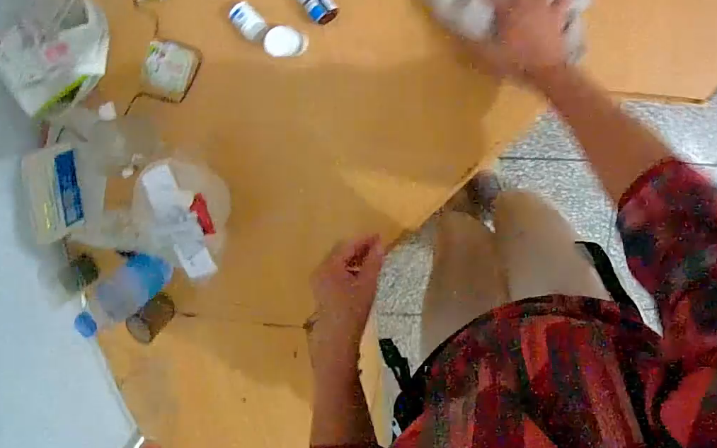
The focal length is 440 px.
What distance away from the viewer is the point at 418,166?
20.72 inches

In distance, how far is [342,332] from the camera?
0.431 metres

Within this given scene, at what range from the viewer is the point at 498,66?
1.395 feet

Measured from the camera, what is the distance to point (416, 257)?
134.1 cm

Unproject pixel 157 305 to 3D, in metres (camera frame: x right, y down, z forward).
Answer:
(-0.332, 0.136, 0.650)

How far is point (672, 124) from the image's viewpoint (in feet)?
3.368

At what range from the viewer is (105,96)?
571 millimetres

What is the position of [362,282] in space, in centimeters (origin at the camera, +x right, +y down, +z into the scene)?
(0.4, 6.1, 44.7)

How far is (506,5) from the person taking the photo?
406 mm

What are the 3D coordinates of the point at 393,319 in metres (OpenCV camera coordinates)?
(0.108, 0.316, 1.406)

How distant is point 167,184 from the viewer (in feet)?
1.658

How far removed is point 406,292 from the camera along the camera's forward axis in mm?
1376
